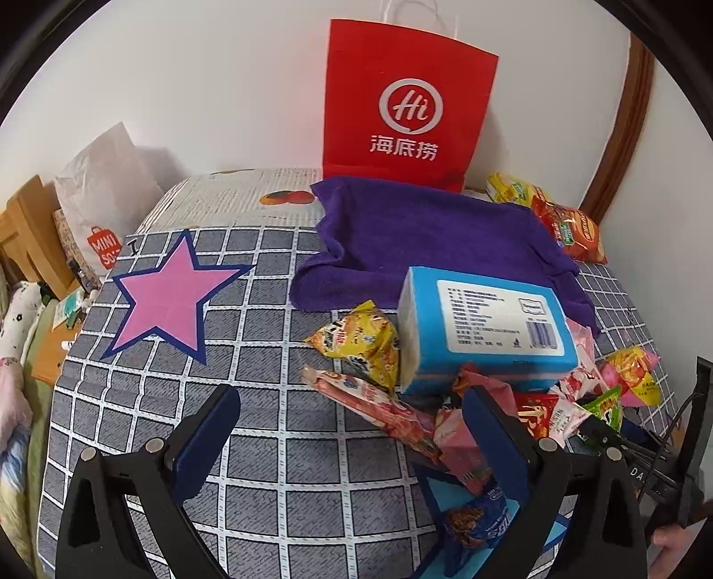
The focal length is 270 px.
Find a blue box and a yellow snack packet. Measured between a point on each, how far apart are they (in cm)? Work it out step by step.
Blue box: at (506, 326), depth ~ 18.5 cm
Yellow snack packet: at (362, 338), depth ~ 18.2 cm
Gap in the image plane ~ 11.1 cm
Depth gap = 18.5 - 18.2 = 0.3 cm
Straight-line distance = sqrt(gap in the image plane**2 + depth gap**2) = sqrt(11.1**2 + 0.3**2) = 11.1 cm
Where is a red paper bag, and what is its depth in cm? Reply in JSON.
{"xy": [407, 93], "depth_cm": 26.5}
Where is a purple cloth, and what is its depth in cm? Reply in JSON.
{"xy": [379, 228], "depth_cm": 33.7}
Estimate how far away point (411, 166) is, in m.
0.357
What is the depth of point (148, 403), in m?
0.170
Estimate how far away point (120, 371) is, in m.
0.179
